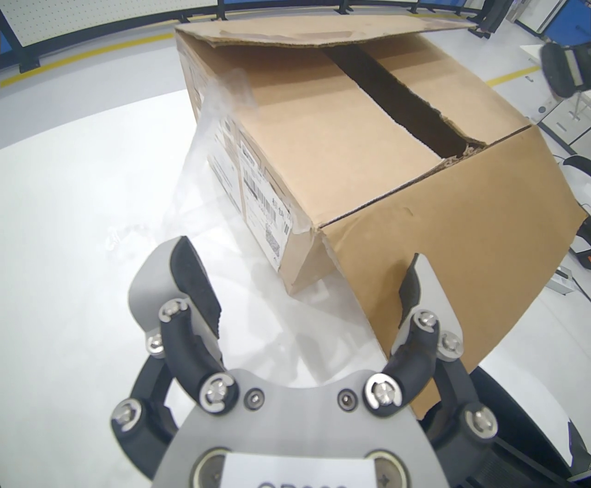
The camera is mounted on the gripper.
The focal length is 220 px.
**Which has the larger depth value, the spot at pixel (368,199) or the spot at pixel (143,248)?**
the spot at pixel (143,248)

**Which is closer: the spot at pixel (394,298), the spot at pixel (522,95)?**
the spot at pixel (394,298)

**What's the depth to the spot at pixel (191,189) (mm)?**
301mm

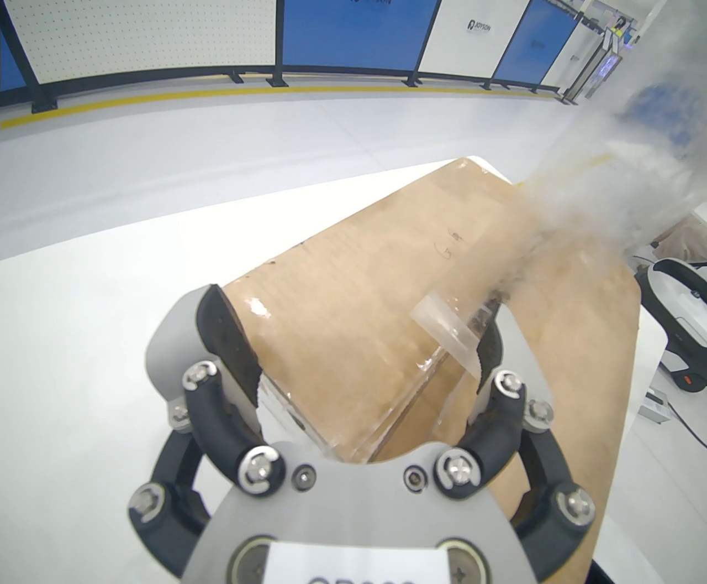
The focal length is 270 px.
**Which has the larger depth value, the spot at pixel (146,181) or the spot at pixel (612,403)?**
the spot at pixel (146,181)

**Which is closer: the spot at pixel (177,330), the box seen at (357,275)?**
the spot at pixel (177,330)

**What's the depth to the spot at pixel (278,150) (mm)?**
1573mm

